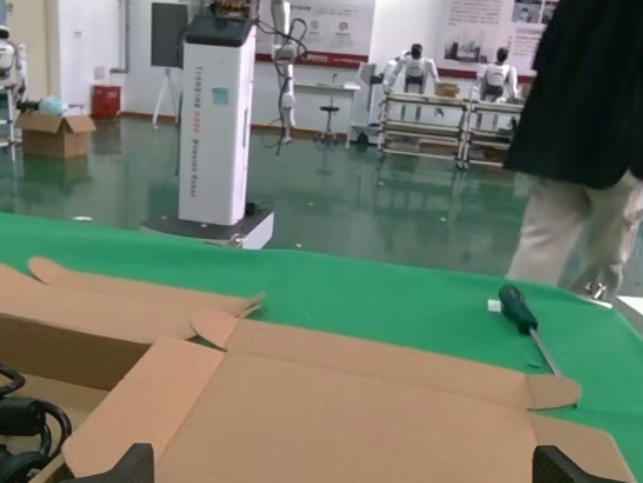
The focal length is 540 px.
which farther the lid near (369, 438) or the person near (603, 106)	The person
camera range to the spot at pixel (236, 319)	0.56 metres
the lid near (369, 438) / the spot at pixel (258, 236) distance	2.38 metres
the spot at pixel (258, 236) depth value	2.73 metres
